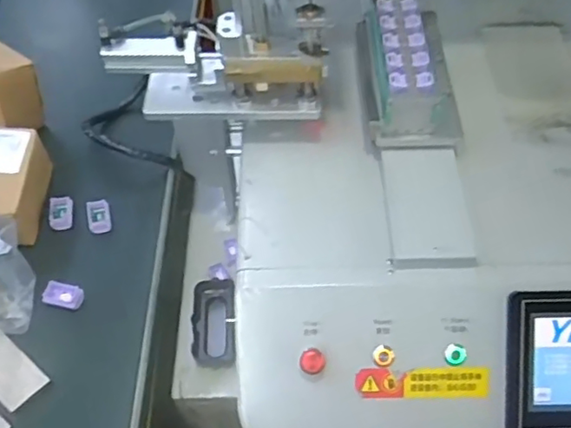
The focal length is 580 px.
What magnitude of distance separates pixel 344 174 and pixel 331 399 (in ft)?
0.77

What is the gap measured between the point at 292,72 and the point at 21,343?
1.261 feet

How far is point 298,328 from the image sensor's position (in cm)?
55.0

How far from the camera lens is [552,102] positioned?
70.8cm

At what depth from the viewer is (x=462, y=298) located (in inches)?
21.64

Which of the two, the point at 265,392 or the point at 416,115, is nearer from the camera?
the point at 265,392

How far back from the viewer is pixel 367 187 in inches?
23.96

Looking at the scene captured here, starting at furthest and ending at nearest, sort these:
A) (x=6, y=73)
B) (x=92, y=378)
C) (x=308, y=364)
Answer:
1. (x=6, y=73)
2. (x=92, y=378)
3. (x=308, y=364)

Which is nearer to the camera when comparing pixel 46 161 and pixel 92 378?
pixel 92 378

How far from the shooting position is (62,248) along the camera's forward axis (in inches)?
25.83

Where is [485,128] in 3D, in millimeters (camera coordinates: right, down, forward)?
(241, -98, 707)

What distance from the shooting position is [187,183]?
808mm

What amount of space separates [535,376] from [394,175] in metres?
0.25

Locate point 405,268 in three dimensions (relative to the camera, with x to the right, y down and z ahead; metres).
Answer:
(0.118, 0.055, 0.558)

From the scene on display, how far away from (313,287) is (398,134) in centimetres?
20.0

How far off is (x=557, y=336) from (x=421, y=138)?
9.71 inches

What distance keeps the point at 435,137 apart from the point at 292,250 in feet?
0.66

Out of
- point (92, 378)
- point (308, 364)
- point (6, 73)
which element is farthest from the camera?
point (6, 73)

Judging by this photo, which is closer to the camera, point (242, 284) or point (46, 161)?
point (242, 284)

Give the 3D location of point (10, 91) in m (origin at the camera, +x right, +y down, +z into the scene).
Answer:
(-0.316, -0.136, 0.704)

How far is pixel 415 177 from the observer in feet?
2.02

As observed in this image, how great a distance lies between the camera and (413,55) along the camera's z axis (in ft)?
2.09

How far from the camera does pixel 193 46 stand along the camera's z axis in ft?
2.03
